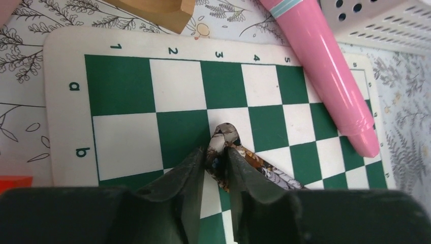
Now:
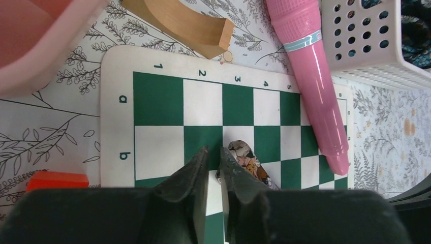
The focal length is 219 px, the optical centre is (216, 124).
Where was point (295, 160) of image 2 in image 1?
[309, 145]
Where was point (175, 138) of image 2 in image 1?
[147, 128]
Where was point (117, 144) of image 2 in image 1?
[71, 138]
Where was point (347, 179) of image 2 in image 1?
[382, 163]
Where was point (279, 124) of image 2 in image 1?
[280, 103]
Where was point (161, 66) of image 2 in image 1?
[119, 46]
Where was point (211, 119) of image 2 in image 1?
[191, 102]
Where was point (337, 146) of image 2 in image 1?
[360, 121]
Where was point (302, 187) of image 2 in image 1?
[324, 177]
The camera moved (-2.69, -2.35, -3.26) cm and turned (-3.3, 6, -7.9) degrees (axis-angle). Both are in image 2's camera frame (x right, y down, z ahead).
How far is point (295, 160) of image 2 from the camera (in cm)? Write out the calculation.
In image 1: (309, 145)
Lens distortion: small
Corrected for the turn = (309, 145) rotated by (3.3, -6, 7.9) degrees = (280, 142)
Shift in y = 142 - 160 = -18 px
Pixels from centre = 142 - 124 = 18 px
Depth = (focal length * move down - pixels from centre * move ahead) / shift = (219 * (-2.35) - 18 * (-3.26)) / (-18) = (-514.65 - (-58.68)) / (-18) = -455.97 / (-18) = 25.3 cm
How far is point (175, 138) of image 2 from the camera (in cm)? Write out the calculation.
In image 1: (147, 128)
Lens distortion: small
Corrected for the turn = (147, 128) rotated by (3.3, -6, 7.9) degrees = (122, 104)
Shift in x = 122 - 175 = -53 px
Pixels from centre = 122 - 216 = -94 px
Depth = (focal length * move right - pixels from centre * move ahead) / shift = (219 * (-2.69) - (-94) * (-3.26)) / (-53) = (-589.11 - 306.44) / (-53) = -895.55 / (-53) = 16.9 cm
